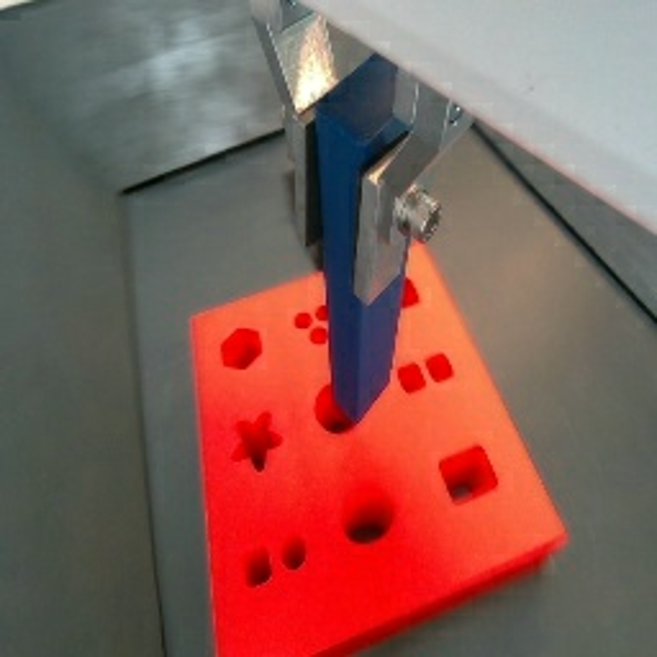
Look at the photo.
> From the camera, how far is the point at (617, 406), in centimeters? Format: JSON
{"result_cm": 35.4}
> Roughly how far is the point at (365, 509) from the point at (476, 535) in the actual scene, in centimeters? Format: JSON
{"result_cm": 7.6}
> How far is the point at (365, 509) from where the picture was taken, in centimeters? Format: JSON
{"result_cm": 29.3}
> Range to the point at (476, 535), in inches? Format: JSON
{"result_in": 10.4}
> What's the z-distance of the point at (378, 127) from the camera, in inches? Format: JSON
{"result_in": 4.4}
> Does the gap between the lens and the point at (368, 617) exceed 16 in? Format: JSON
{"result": false}
